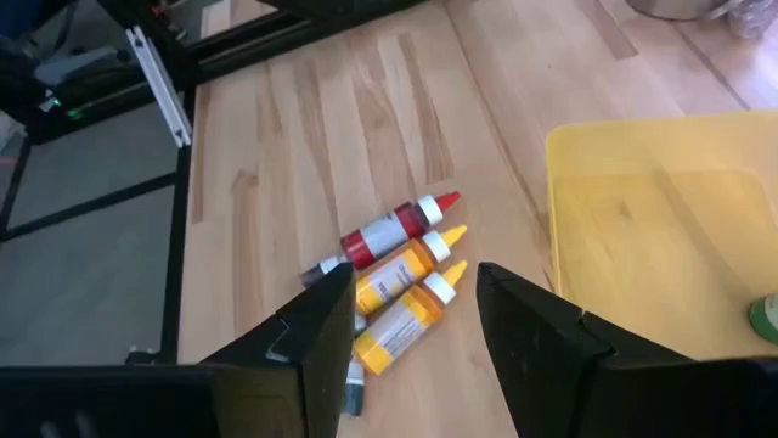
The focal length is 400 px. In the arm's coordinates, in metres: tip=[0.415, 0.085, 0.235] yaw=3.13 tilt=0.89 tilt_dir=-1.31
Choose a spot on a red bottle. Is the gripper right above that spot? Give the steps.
Red bottle: pixel (401, 225)
Where the gripper would land: (494, 376)
Offset right in the picture ~ -0.064 m
Offset up in the picture ~ 0.126 m
Picture right, in the arm's axes = (cos(yaw), sin(yaw)) = (cos(3.13), sin(3.13)) = (-1.000, 0.012)
Picture up, in the arm's axes = (-sin(yaw), cos(yaw)) = (-0.012, -1.000)
Move = offset right * picture right + offset up * picture up = -0.064 * (-1.000, 0.012) + 0.126 * (-0.012, -1.000) = (0.062, -0.127) m
Target = tip + move = (0.415, 0.085) + (0.062, -0.127) = (0.477, -0.042) m
Length of the move = sqrt(0.062**2 + (-0.127)**2) = 0.141 m
Lined up (within 0.02 m)? 0.141 >= 0.02, so no
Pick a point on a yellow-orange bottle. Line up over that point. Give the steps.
Yellow-orange bottle: pixel (398, 327)
Where the gripper would land: (494, 376)
Offset right in the picture ~ -0.068 m
Offset up in the picture ~ 0.035 m
Picture right, in the arm's axes = (cos(yaw), sin(yaw)) = (cos(3.13), sin(3.13)) = (-1.000, 0.012)
Picture up, in the arm's axes = (-sin(yaw), cos(yaw)) = (-0.012, -1.000)
Move = offset right * picture right + offset up * picture up = -0.068 * (-1.000, 0.012) + 0.035 * (-0.012, -1.000) = (0.068, -0.036) m
Target = tip + move = (0.415, 0.085) + (0.068, -0.036) = (0.483, 0.049) m
Length of the move = sqrt(0.068**2 + (-0.036)**2) = 0.077 m
Lined up before the move (within 0.02 m)? 0.077 >= 0.02, so no
